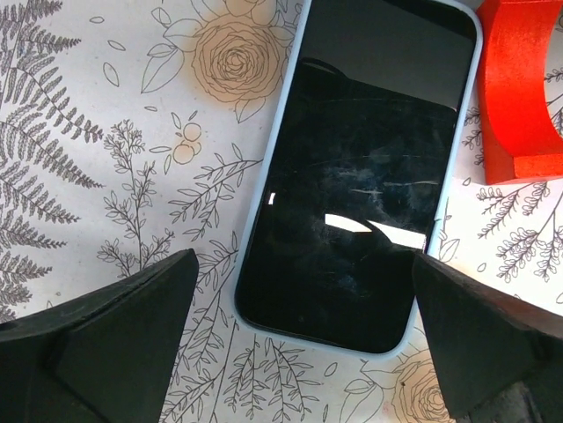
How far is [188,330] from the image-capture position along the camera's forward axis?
168 mm

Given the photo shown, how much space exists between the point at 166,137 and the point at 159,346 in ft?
0.304

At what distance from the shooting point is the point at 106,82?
176 millimetres

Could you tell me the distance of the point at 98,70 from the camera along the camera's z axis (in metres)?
0.177

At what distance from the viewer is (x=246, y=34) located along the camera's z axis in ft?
0.562

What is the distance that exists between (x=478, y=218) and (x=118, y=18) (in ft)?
0.605

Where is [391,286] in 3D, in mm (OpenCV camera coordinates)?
(45, 30, 150)

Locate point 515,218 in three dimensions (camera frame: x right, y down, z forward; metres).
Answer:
(0.101, 0.003, 0.157)

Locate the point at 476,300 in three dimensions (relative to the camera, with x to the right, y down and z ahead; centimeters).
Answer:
(4.9, 2.2, 9.1)

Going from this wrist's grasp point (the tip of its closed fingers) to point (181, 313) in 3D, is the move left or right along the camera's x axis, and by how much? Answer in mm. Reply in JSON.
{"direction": "left", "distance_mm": 44}

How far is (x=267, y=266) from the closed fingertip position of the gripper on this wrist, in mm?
14

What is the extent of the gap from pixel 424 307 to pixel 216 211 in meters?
0.094

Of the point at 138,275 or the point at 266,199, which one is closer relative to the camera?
the point at 138,275

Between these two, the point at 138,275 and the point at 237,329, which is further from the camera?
the point at 237,329

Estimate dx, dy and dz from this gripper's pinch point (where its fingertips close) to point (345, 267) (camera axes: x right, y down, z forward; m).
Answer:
(0.018, 0.002, 0.003)

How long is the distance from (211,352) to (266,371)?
0.99 inches

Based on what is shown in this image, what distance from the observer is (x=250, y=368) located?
0.164 metres

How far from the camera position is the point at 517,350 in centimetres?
7.2

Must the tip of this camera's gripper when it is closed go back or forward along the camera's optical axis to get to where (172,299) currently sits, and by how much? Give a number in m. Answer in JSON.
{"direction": "back", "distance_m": 0.018}

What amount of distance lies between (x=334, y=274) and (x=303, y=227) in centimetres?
2.3

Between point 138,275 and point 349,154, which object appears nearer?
point 138,275

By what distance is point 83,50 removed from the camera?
17.8 cm

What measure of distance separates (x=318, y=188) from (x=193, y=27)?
94 millimetres

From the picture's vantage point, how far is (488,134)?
0.501ft

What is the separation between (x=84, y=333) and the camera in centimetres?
8.1
